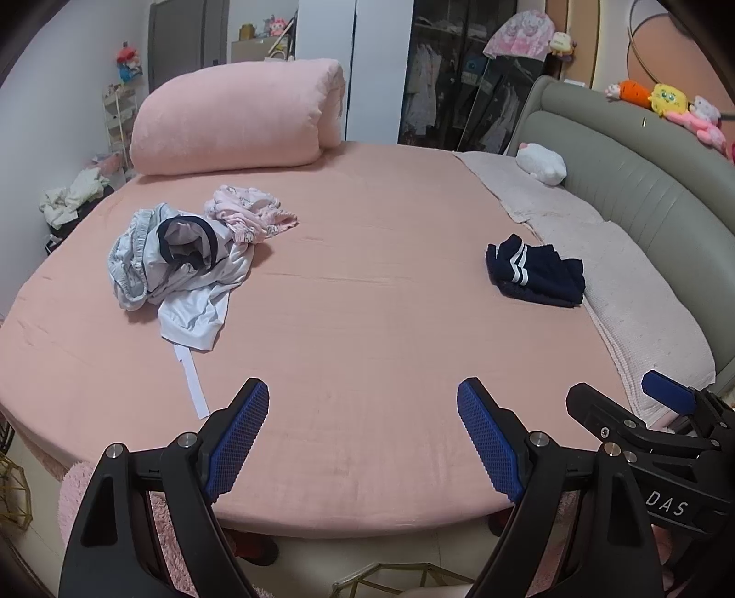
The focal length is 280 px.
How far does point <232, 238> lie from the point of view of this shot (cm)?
44.5 cm from the camera.
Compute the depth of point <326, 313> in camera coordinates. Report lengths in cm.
That's 41.9 cm.
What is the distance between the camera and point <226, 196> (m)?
I'd estimate 0.490 m.
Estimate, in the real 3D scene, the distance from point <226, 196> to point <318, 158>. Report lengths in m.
~0.522 m
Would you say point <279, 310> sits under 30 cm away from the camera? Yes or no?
no
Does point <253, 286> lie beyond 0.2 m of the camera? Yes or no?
yes
